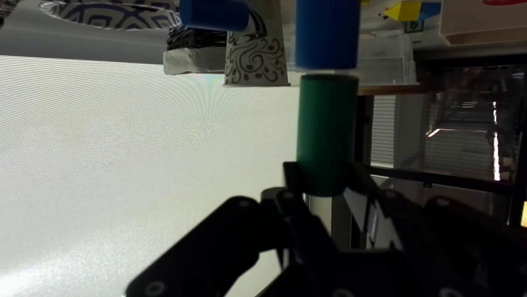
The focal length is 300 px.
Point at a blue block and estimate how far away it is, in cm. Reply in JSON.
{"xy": [327, 34], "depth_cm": 13.3}
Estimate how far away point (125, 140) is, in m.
0.660
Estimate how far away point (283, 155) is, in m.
1.115
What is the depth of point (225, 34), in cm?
46.5
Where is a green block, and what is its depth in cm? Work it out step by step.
Pixel: (327, 128)
Edges: (322, 197), (329, 73)
Span in the image = √((329 − 322)² + (197 − 73)²) = 124 px
Actual span ≈ 6.0 cm
Depth = focal length × actual span ÷ span in the image = 300 × 6.0 ÷ 124 = 14.5 cm
